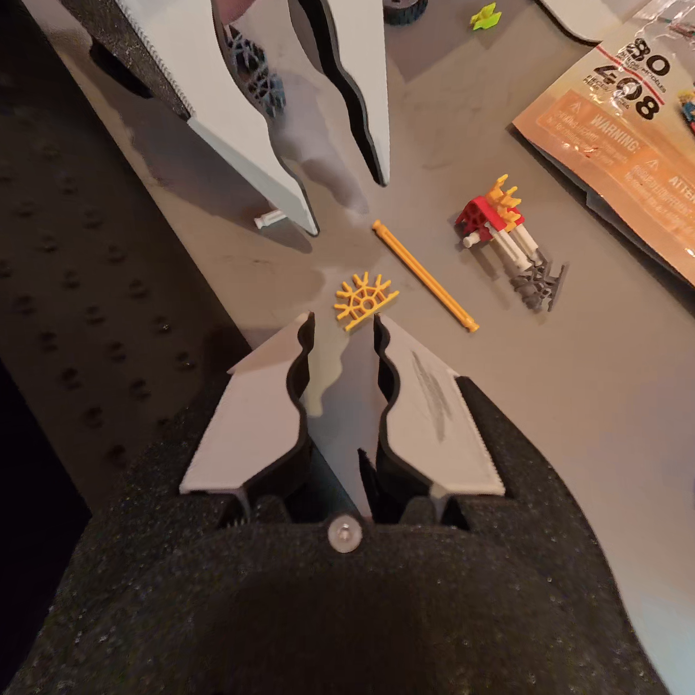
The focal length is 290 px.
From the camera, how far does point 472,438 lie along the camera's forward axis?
7.4 cm

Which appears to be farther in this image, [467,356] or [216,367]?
[467,356]

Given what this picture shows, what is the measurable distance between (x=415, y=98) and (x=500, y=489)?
0.230 meters

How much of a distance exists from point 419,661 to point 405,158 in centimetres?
21.8

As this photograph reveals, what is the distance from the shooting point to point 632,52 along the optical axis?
0.638 ft

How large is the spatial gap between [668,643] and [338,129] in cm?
34.8

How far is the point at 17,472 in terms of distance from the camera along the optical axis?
14.2 centimetres

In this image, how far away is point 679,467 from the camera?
17.0 centimetres

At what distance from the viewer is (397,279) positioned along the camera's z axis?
174 millimetres

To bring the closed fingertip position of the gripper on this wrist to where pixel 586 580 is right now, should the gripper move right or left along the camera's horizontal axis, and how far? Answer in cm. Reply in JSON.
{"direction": "right", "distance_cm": 4.0}

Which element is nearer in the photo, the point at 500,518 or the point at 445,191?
the point at 500,518

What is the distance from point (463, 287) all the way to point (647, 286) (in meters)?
0.118

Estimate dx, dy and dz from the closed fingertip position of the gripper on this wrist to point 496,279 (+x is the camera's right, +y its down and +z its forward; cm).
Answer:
(9.0, -2.7, 2.5)

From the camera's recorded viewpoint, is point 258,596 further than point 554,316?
No

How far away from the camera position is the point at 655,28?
20.0 centimetres

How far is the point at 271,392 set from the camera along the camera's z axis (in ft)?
0.285

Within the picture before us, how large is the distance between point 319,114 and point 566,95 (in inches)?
6.19

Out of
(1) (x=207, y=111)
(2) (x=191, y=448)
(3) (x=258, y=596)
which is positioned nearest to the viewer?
(3) (x=258, y=596)

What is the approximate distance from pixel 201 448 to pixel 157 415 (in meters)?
0.086

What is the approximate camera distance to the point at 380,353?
130mm

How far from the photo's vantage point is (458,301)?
175 millimetres

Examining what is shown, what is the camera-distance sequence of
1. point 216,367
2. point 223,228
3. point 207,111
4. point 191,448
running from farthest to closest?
point 223,228, point 216,367, point 207,111, point 191,448

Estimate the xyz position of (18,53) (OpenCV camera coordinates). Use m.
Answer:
(-0.178, -0.159, 0.158)

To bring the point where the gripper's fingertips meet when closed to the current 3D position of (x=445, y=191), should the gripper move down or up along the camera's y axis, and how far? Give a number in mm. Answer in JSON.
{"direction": "up", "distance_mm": 83}

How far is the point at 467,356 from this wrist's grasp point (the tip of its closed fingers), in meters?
0.075

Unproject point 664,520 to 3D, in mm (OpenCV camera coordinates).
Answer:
(181, 98, 166)

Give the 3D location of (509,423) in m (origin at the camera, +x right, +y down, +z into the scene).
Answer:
(0.044, 0.020, 0.078)
